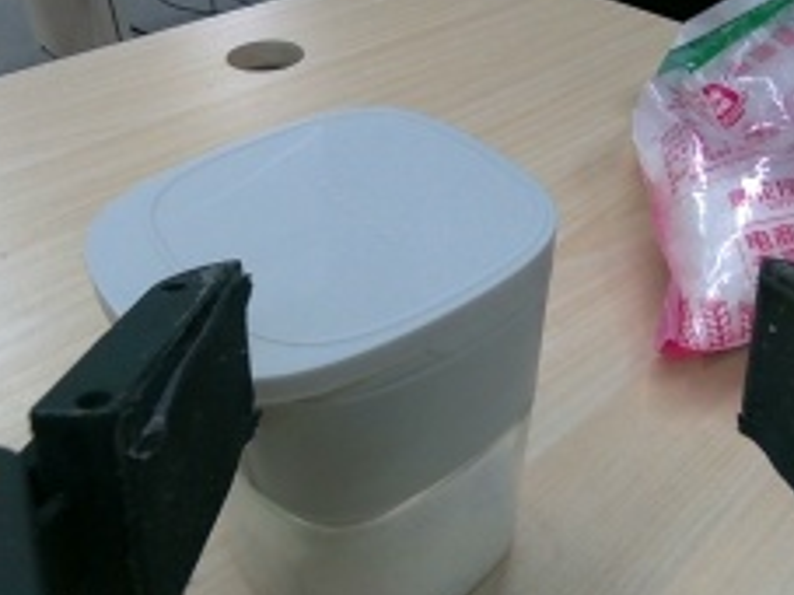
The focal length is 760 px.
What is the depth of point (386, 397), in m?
0.13
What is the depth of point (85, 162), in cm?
38.1
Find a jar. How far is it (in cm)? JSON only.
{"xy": [337, 358], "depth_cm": 12.3}
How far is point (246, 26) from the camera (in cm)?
53.7
